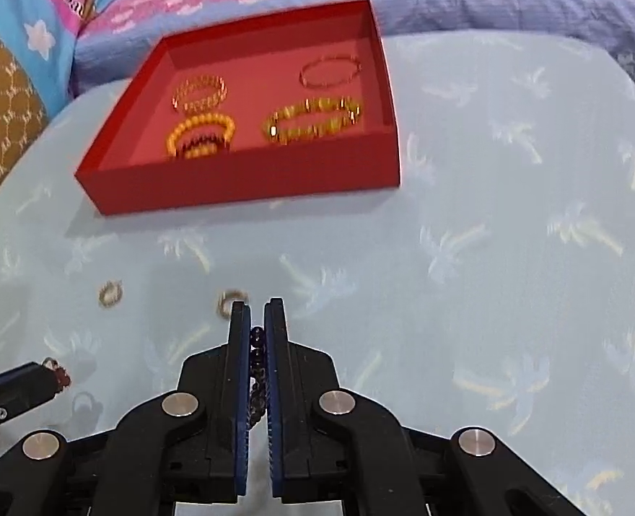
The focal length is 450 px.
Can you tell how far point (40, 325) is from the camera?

0.278 m

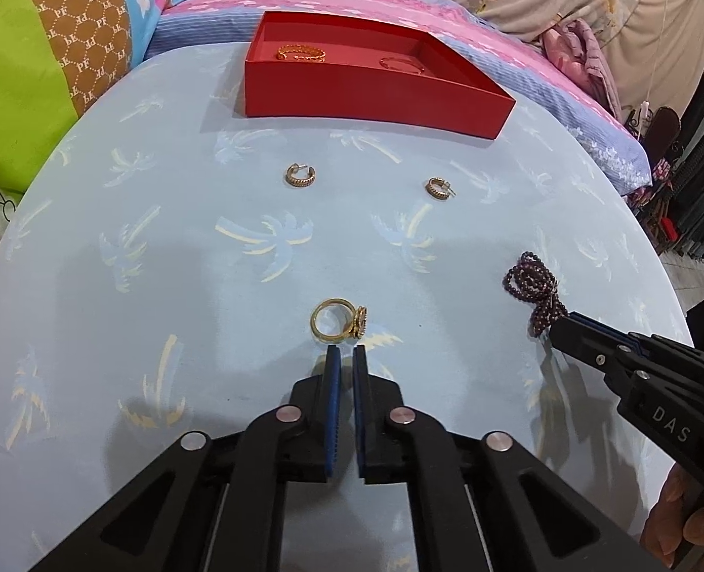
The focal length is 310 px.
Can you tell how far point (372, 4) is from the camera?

0.498 m

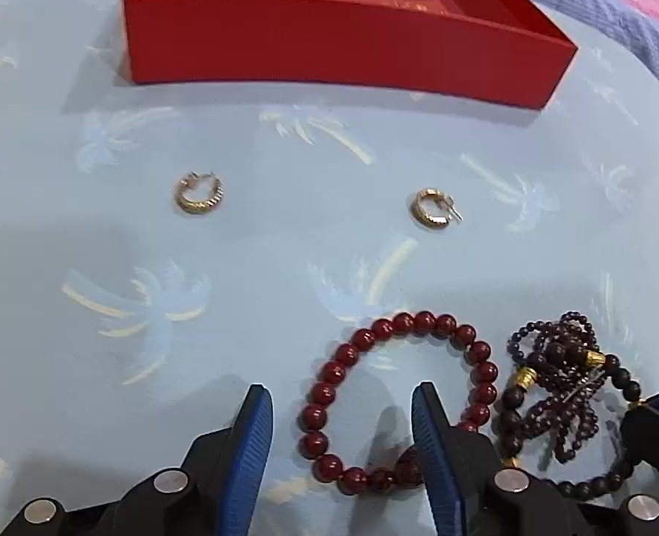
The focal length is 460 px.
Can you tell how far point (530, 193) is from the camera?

0.202 m

